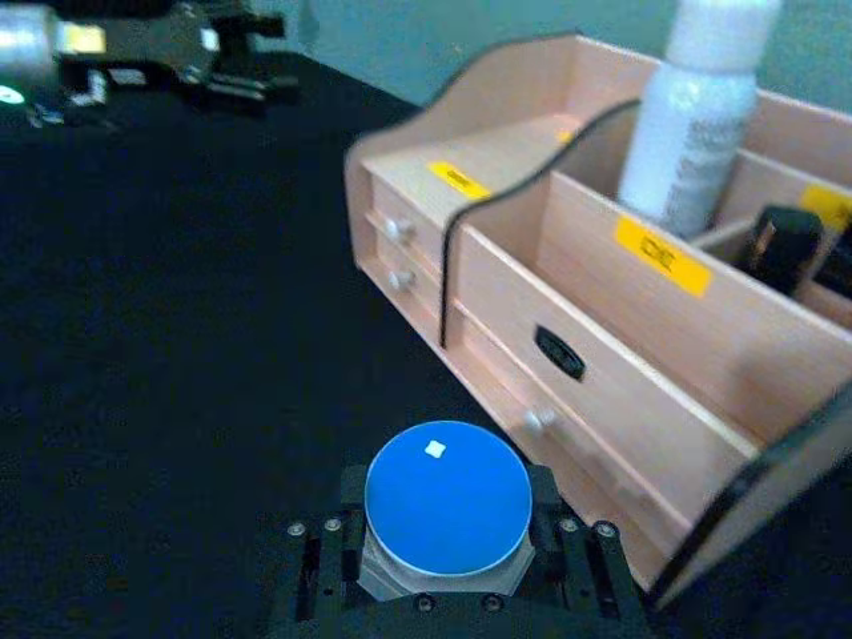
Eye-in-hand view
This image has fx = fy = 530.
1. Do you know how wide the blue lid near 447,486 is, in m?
About 0.05 m, judging by the image.
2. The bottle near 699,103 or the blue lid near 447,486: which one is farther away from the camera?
It's the bottle.
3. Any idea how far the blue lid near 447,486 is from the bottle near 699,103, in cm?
Estimated: 18 cm.
